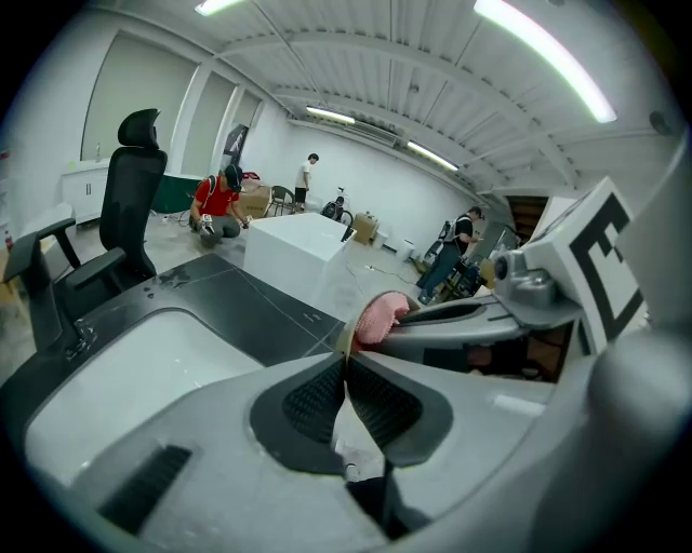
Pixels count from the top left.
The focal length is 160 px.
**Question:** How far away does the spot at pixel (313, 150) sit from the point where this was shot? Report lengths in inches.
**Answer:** 159.3

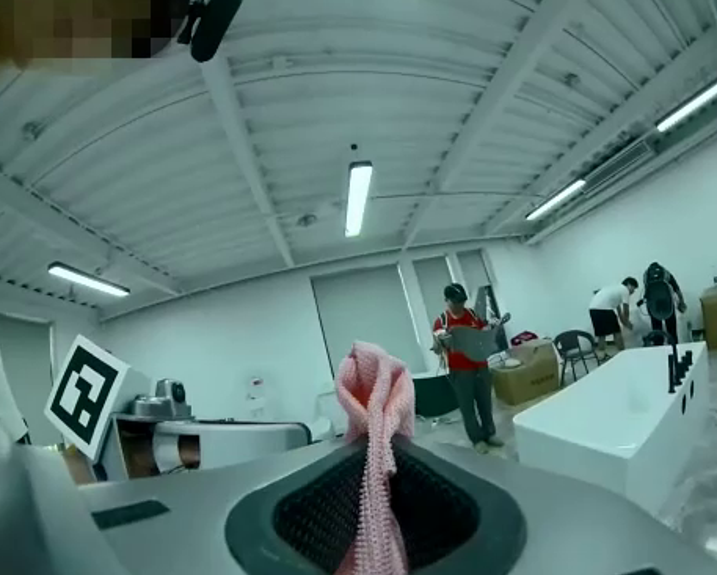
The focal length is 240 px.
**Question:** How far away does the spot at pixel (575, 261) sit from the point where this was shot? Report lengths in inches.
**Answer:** 137.2

